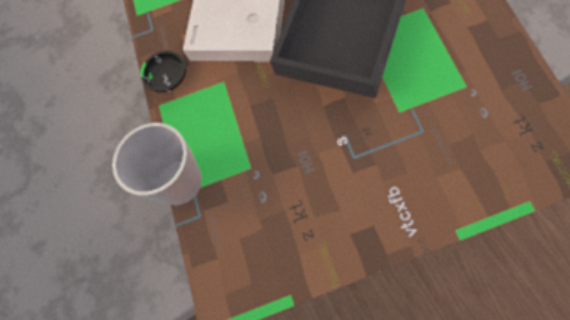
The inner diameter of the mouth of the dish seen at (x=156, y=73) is 0.048 metres.
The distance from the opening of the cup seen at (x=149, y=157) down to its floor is 0.076 metres.
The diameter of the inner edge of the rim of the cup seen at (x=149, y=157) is 0.067 metres.
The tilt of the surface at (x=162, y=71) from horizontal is 1°.
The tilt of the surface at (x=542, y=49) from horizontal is 5°.
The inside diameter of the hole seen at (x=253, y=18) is 0.015 metres.
